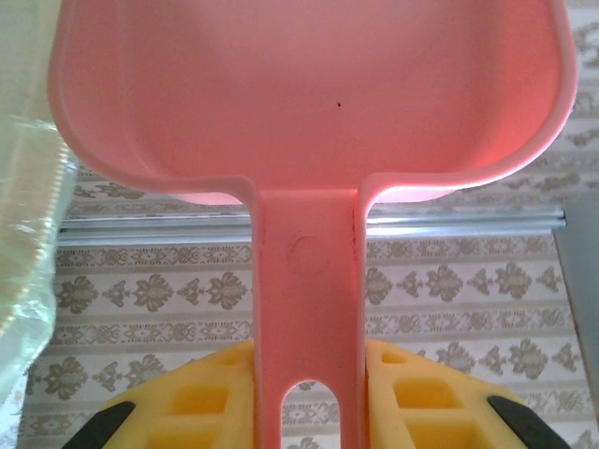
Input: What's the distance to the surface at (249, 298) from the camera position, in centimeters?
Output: Around 67 centimeters
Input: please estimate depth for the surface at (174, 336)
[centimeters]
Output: Around 64 centimeters
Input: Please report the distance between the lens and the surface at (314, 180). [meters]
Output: Around 0.12 meters
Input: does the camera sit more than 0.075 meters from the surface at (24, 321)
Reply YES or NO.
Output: YES
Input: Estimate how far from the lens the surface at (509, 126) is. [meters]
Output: Around 0.11 meters
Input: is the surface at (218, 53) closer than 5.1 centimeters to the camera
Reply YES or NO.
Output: NO
